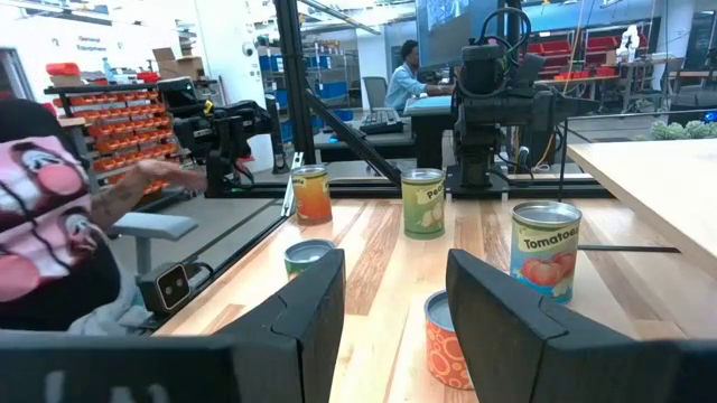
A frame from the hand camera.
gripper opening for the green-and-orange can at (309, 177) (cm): 6.2
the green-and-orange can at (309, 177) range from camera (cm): 65.1
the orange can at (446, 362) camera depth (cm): 29.7
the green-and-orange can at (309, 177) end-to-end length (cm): 10.8
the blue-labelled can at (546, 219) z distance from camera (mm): 371
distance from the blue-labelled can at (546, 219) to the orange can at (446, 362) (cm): 18.0
